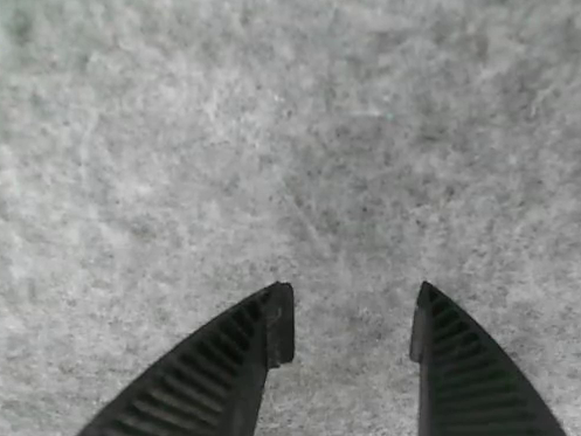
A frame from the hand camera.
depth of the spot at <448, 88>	102 mm.
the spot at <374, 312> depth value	130 mm.
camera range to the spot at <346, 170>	113 mm.
